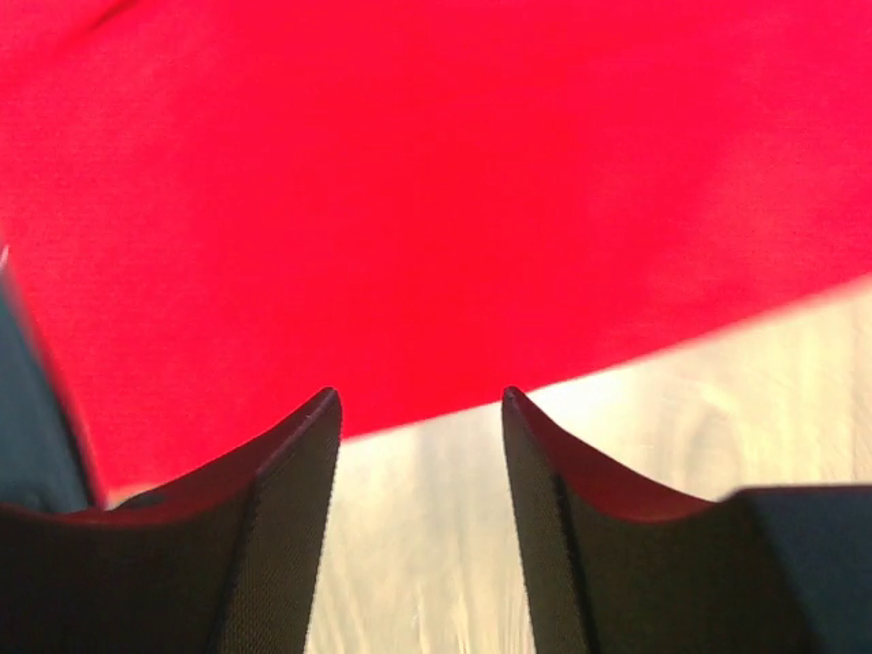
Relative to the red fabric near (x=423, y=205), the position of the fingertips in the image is lower.
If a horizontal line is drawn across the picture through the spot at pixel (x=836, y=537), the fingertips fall above it.
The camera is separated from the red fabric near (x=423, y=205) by 19.2 centimetres.
